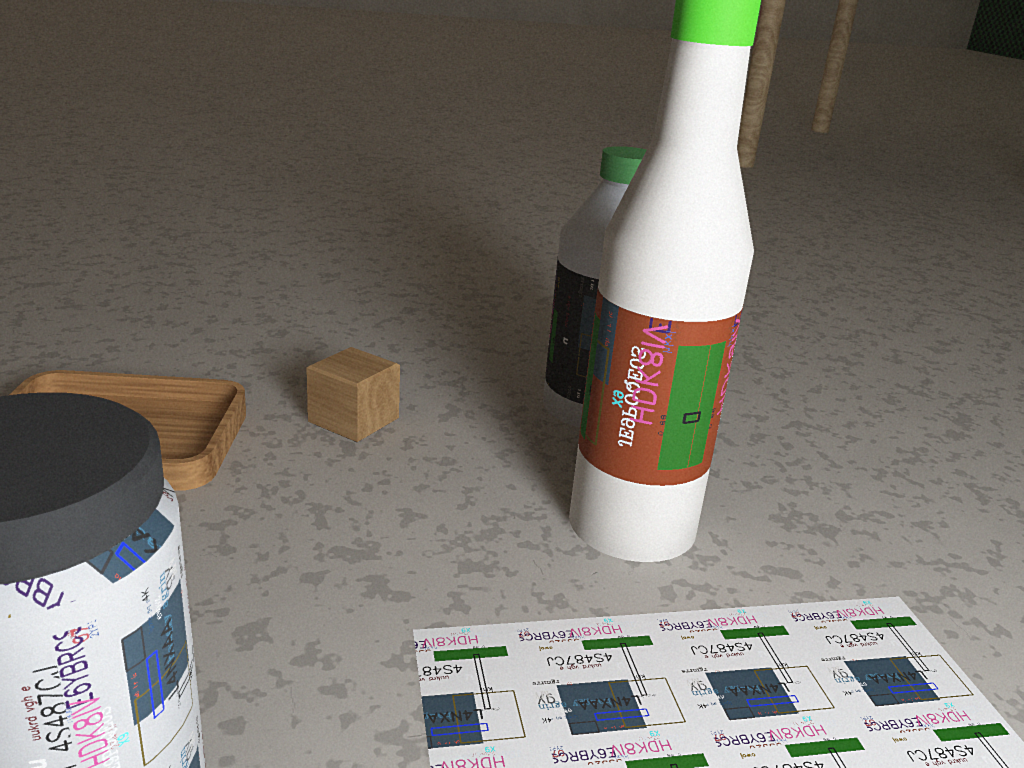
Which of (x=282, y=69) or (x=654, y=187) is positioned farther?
(x=282, y=69)

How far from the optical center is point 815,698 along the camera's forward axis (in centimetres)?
33.2

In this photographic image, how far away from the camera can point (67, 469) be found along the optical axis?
19.6 centimetres

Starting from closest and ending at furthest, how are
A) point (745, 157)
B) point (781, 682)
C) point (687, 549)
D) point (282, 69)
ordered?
point (781, 682) < point (687, 549) < point (745, 157) < point (282, 69)

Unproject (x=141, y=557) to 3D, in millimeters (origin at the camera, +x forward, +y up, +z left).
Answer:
(201, -39, 83)

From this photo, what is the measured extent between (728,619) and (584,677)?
0.072 m

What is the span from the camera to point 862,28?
334.0cm

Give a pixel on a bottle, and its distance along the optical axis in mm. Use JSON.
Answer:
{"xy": [669, 302], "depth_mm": 345}

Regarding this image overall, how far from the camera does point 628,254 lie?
34.6 cm

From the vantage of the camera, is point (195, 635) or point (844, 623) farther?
point (844, 623)

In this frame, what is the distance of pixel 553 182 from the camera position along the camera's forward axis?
1.019 m

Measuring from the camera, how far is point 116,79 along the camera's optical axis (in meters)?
1.406

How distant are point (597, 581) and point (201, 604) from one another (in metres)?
0.161

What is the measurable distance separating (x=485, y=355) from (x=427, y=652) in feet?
0.895

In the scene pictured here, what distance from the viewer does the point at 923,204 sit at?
1.062 m

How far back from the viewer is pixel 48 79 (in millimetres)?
1360

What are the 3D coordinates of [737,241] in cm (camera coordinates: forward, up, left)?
(34.3, 5.4, -8.6)

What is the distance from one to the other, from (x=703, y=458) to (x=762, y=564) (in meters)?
0.061
